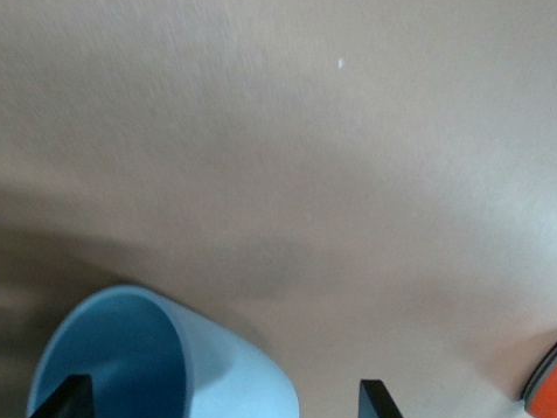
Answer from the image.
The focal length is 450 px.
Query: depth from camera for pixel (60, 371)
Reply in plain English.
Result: Estimated at 162 mm.
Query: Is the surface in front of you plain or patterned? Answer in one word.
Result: Plain
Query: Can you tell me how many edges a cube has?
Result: A cube has twelve edges.
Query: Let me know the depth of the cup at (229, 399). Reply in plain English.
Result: Looks like 159 mm.
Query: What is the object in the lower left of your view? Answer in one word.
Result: Cup
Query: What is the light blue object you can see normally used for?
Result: It is normally used for holding a drink.
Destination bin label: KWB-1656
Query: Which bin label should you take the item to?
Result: You should take the item to the bin labelled KWB-1656.
